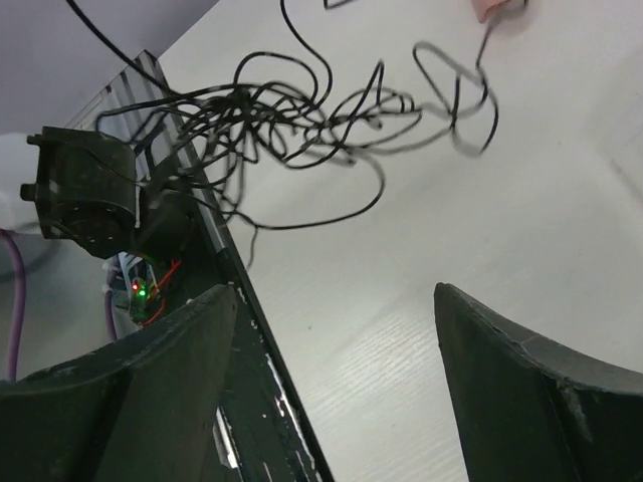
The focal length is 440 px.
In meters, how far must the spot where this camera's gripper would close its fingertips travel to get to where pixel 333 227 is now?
0.227

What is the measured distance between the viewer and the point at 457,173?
1.101ft

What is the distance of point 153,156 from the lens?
516mm

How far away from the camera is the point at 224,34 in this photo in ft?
1.751

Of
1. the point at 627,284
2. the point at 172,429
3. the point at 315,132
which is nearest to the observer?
the point at 172,429

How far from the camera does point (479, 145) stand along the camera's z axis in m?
0.334

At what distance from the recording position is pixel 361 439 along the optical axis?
308 millimetres

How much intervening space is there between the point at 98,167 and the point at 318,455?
10.83 inches

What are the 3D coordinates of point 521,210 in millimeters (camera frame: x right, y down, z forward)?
(143, -22, 304)

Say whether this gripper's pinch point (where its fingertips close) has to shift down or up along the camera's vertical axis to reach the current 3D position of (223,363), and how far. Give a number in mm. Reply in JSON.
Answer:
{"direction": "down", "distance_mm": 21}

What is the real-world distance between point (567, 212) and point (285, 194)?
0.236 m

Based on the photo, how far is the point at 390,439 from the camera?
29.9 cm

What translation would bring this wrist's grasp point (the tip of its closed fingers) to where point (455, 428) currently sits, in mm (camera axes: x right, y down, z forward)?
(85, 106, 132)

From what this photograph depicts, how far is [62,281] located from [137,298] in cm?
15.6

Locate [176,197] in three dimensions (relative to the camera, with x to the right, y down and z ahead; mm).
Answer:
(-156, -47, 473)

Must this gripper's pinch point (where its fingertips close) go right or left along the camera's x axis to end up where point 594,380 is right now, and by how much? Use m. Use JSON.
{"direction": "right", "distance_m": 0.038}

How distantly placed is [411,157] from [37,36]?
50.1 centimetres

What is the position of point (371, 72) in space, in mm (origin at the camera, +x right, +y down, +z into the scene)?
(47, -158, 407)

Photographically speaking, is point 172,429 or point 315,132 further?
point 315,132

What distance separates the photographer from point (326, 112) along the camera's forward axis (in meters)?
0.418

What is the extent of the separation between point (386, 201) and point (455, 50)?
0.481 feet

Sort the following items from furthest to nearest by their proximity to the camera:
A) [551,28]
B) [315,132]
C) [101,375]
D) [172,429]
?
[315,132] > [551,28] > [172,429] > [101,375]

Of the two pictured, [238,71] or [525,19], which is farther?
[238,71]

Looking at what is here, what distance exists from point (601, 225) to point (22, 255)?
2.175 feet

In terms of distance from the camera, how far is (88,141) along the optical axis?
13.58 inches

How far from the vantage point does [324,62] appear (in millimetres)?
440

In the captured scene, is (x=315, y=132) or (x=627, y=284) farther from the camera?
(x=315, y=132)
